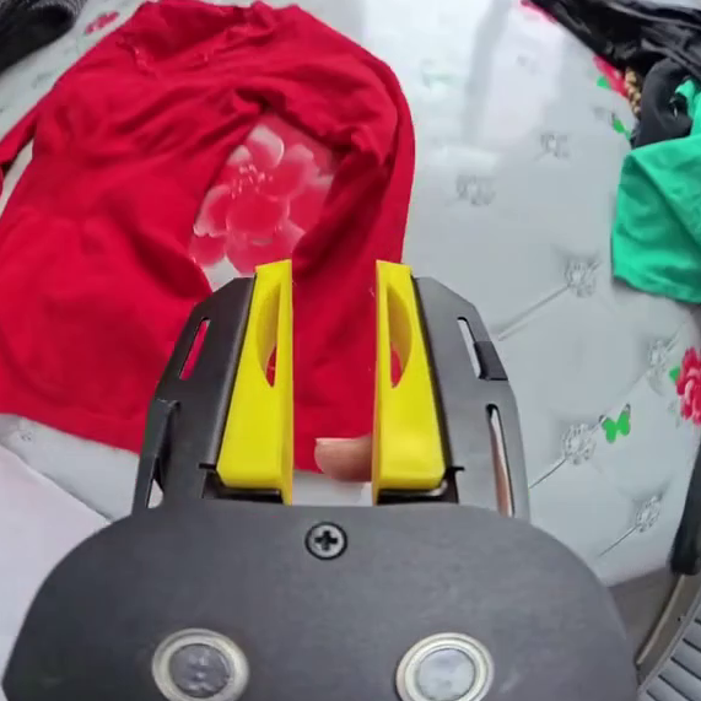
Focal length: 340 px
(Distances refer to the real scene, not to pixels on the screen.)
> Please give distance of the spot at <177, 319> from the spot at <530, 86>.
about 415 mm
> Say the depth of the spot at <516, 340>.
about 238 mm
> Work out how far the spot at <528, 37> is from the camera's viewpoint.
about 283 mm
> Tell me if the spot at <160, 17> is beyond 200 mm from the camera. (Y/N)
Y
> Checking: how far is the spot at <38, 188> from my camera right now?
about 246 mm
